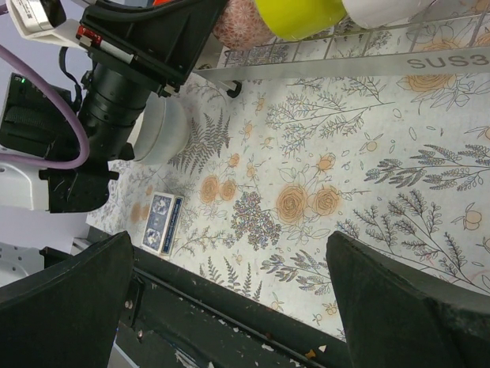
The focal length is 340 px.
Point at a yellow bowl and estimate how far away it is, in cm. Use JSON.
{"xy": [295, 19], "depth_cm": 27.0}
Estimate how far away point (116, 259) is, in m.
0.13
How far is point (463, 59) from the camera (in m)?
0.24
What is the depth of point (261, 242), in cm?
37.3
